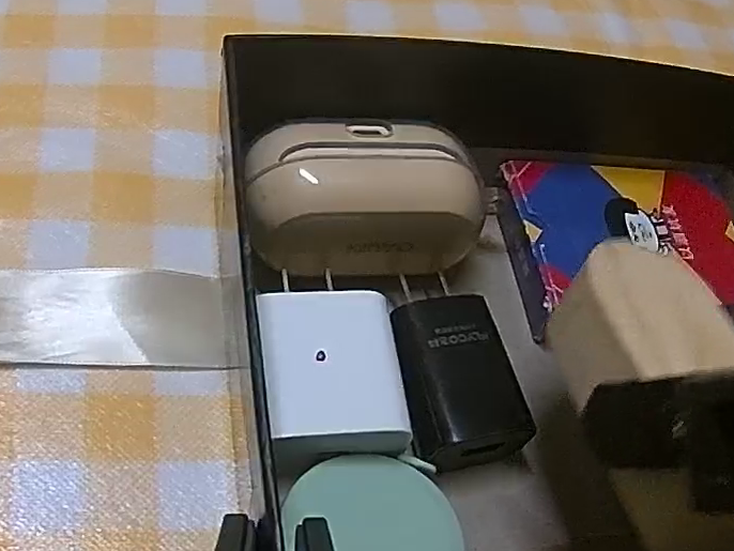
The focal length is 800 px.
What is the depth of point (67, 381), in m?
0.222
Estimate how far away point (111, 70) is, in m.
0.278
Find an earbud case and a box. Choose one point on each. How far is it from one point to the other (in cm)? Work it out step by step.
Earbud case: at (341, 194), depth: about 21.8 cm
Box: at (537, 517), depth: about 21.9 cm
Gap across the image: about 10.8 cm
Depth gap = 21.9 - 21.8 = 0.1 cm
Distance = sqrt(gap across the image^2 + depth gap^2) = sqrt(10.8^2 + 0.1^2) = 10.8 cm
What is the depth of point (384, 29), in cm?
31.1
